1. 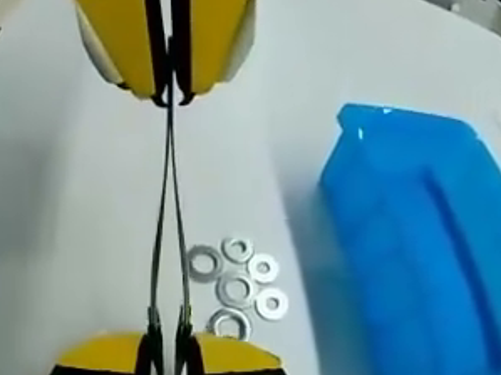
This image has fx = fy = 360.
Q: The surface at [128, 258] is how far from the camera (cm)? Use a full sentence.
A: Relative to the camera, the surface at [128, 258] sits at a depth of 16 centimetres.
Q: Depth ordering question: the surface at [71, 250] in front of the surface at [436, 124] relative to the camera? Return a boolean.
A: True
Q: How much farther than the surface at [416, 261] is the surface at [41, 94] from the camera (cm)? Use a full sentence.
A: The depth offset of the surface at [41, 94] relative to the surface at [416, 261] is 8 centimetres.
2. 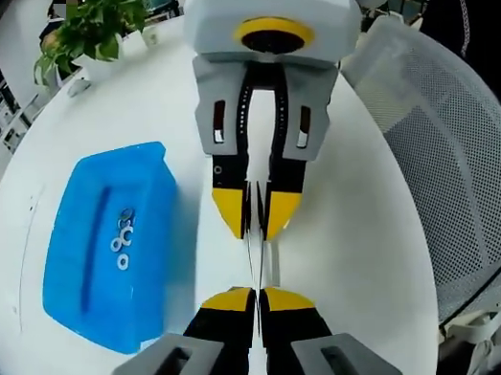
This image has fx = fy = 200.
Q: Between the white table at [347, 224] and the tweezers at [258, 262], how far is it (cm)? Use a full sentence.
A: The real-world distance between the tweezers at [258, 262] and the white table at [347, 224] is approximately 8 centimetres.
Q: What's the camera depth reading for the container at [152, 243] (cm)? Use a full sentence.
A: The distance between the lens and the container at [152, 243] is 14 centimetres.
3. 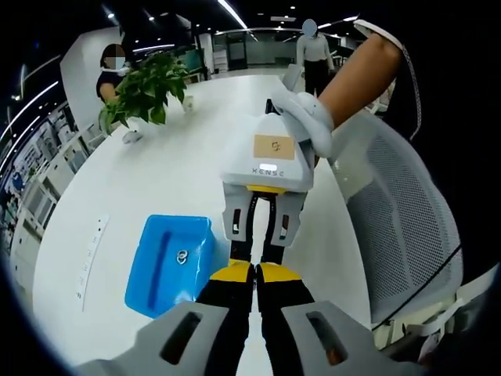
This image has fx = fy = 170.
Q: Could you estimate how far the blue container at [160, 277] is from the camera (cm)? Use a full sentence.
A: From the lens, the blue container at [160, 277] is about 22 centimetres away.
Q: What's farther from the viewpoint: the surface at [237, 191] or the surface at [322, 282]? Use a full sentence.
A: Given the surface at [237, 191] and the surface at [322, 282], the farther one from the lens is the surface at [322, 282].
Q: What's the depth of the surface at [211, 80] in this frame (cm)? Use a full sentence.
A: The surface at [211, 80] appears at a camera distance of 138 centimetres.
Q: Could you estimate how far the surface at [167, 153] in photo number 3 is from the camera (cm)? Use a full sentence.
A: The range from the camera to the surface at [167, 153] in photo number 3 is 47 centimetres.
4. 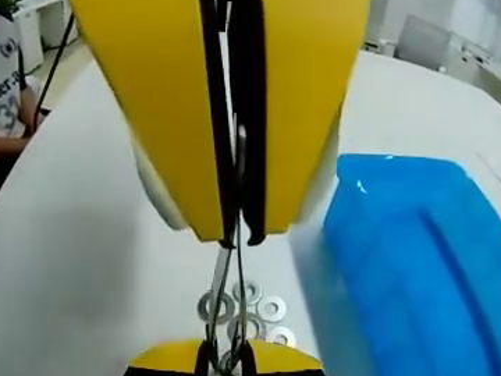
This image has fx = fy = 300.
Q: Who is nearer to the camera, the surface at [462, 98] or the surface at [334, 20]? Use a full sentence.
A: Between the surface at [334, 20] and the surface at [462, 98], the nearer to the camera turns out to be the surface at [334, 20].
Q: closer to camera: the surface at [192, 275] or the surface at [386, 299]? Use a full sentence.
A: Measured from the camera, the closer of the surface at [192, 275] and the surface at [386, 299] is the surface at [386, 299].
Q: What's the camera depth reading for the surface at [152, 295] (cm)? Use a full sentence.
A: Looking through the camera, the surface at [152, 295] is about 14 centimetres away.
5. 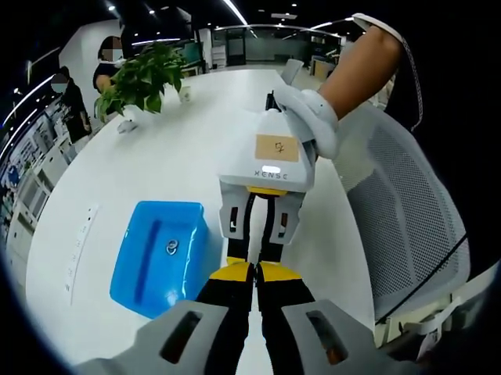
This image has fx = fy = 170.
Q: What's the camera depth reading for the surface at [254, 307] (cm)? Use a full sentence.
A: The surface at [254, 307] lies at roughly 17 centimetres from the camera.
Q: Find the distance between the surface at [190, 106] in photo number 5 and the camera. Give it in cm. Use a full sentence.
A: Seen from the camera, the surface at [190, 106] in photo number 5 lies at a depth of 64 centimetres.
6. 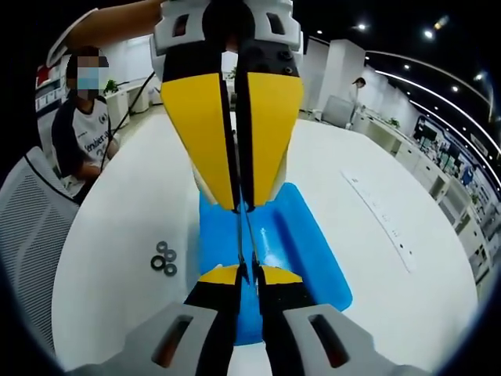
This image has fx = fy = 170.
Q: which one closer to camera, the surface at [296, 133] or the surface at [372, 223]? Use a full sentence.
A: Of the surface at [296, 133] and the surface at [372, 223], nearest the camera position is the surface at [372, 223].
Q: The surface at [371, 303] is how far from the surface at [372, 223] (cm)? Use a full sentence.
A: The segment joining the surface at [372, 223] and the surface at [371, 303] has a length of 16 centimetres.
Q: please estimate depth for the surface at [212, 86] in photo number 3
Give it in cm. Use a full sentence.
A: The distance between the lens and the surface at [212, 86] in photo number 3 is 113 centimetres.
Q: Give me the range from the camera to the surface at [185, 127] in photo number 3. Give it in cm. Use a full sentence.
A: The surface at [185, 127] in photo number 3 sits 59 centimetres from the camera.
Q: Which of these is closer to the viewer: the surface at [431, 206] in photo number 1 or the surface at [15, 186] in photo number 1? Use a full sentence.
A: Comparing how far the surface at [431, 206] in photo number 1 and the surface at [15, 186] in photo number 1 are from the camera, the nearer is the surface at [15, 186] in photo number 1.
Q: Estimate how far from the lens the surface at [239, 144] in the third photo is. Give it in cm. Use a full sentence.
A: The surface at [239, 144] in the third photo has a depth from the camera of 11 centimetres.
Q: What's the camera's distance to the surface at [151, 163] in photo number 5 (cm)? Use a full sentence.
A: The surface at [151, 163] in photo number 5 sits 37 centimetres from the camera.
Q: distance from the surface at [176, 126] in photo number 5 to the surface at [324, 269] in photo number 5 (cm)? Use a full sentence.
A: Taking depth into account, the surface at [176, 126] in photo number 5 and the surface at [324, 269] in photo number 5 are 58 centimetres apart.
